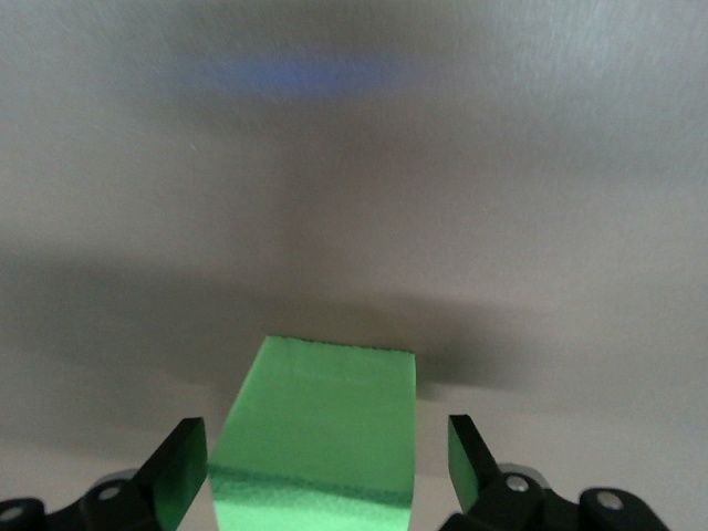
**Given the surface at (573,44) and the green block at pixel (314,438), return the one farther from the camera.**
the green block at pixel (314,438)

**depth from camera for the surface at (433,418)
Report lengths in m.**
I'd say 0.180 metres.

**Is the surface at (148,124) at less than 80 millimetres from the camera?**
no

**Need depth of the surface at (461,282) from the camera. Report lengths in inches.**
The surface at (461,282) sits about 5.8 inches away.

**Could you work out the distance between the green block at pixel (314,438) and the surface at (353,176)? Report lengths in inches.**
About 3.2 inches apart.

